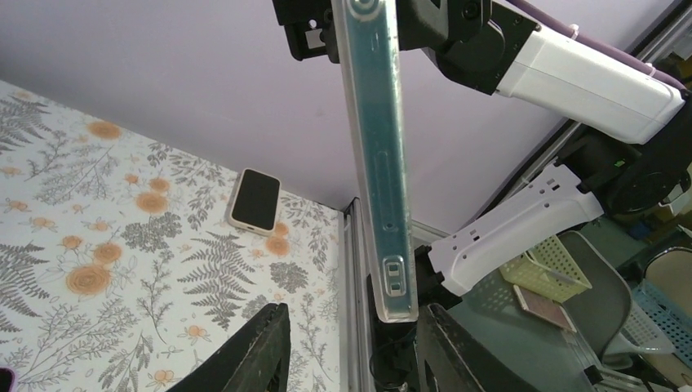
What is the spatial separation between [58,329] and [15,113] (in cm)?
36.4

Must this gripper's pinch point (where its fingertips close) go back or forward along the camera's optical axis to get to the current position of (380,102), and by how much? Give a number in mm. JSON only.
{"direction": "back", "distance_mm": 24}

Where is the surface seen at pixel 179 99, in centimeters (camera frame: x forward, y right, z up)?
(63.8, -30.6, 17.4)

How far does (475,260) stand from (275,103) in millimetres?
440

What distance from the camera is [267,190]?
64.2cm

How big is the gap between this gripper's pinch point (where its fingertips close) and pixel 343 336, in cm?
44.1

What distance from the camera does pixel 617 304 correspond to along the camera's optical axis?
866 mm

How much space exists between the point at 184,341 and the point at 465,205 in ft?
2.079

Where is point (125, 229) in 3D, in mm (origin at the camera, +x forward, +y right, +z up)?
(460, -292, -46)

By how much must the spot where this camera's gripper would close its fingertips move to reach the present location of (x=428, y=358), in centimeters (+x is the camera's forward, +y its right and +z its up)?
(-1.3, 1.7, -0.4)

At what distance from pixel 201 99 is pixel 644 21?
2.540 ft

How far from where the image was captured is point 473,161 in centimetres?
74.4

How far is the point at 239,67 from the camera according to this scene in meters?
0.610

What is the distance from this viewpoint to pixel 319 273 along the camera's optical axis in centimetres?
57.1

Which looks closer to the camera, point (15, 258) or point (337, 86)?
point (15, 258)

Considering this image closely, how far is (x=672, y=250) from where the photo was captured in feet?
4.305

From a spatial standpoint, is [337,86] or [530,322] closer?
[337,86]

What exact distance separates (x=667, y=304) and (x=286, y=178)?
1375 millimetres

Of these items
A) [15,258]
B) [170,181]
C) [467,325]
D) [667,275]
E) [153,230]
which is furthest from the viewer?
[667,275]

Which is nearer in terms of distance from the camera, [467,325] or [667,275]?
[467,325]

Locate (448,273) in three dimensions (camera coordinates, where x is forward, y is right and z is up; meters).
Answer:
(0.437, 0.125, -0.097)

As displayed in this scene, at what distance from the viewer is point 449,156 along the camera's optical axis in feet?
2.410

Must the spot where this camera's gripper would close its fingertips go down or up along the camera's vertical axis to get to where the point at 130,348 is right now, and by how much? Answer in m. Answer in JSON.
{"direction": "down", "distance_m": 0.125}

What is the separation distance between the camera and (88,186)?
18.95 inches

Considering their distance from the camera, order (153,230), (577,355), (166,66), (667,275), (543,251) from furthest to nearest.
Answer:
(667,275), (543,251), (577,355), (166,66), (153,230)

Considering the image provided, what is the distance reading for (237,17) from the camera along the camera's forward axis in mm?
565

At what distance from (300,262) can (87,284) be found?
0.918 feet
